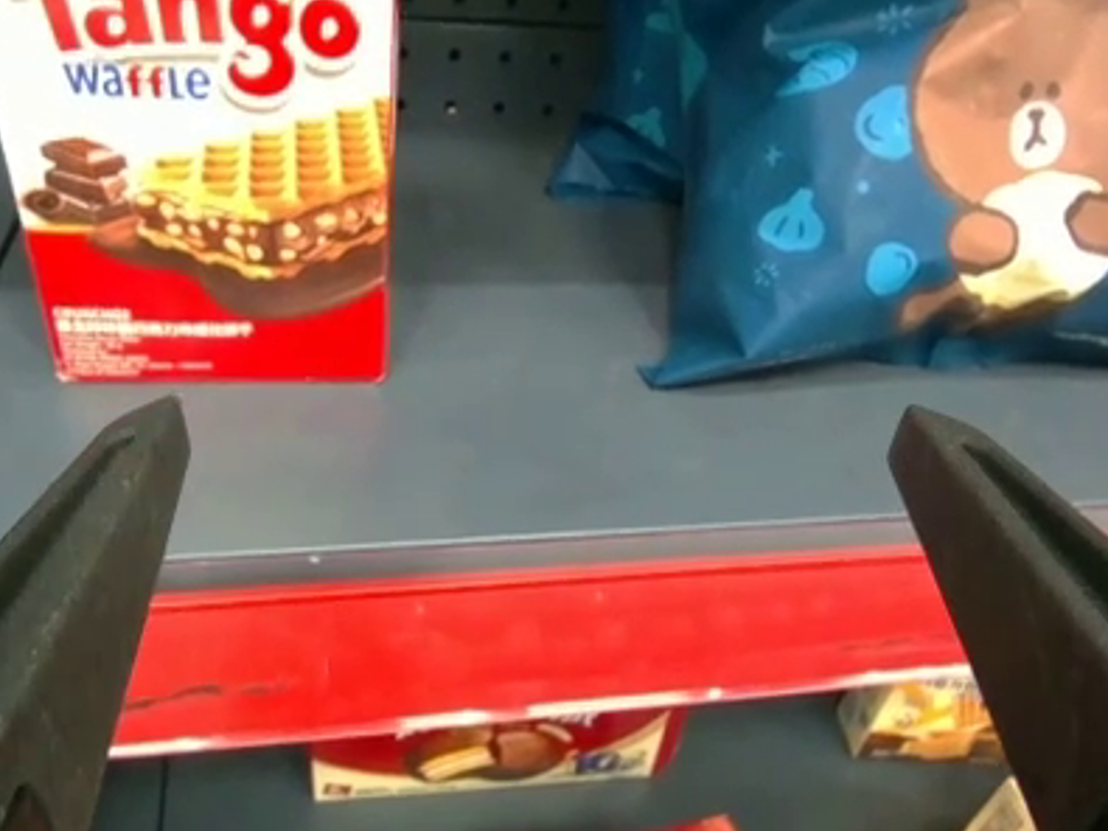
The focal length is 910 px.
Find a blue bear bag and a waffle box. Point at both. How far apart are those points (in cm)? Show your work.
Blue bear bag: pixel (943, 133), depth ~ 25.7 cm
Waffle box: pixel (189, 68), depth ~ 21.7 cm
Difference across the image ~ 20.1 cm
Depth difference = 25.7 - 21.7 = 4.0 cm
Straight-line distance = sqrt(difference across the image**2 + depth difference**2) = sqrt(20.1**2 + 4.0**2) = 20.5 cm
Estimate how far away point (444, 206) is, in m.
0.384
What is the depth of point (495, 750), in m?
0.602
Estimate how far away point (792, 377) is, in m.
0.297
